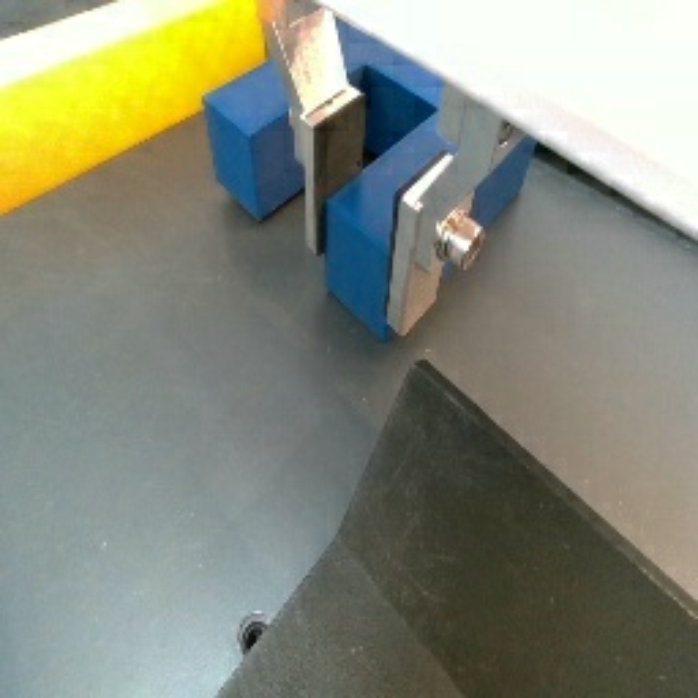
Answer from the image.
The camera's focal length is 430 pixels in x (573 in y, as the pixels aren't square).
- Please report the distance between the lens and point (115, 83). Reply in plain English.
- The camera is separated from point (115, 83) by 19.8cm.
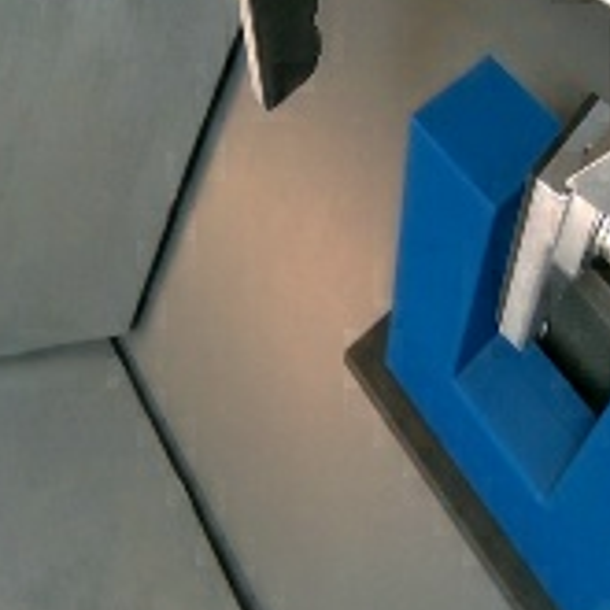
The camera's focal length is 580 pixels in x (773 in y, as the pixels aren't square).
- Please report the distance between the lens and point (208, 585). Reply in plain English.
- The camera is separated from point (208, 585) by 33.0cm.
